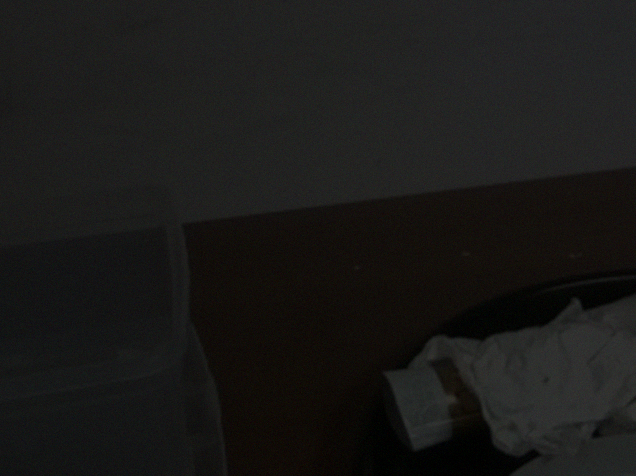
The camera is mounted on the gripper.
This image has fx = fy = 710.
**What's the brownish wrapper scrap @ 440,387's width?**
about 1.5 inches

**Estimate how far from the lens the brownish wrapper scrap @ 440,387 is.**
about 13.1 inches

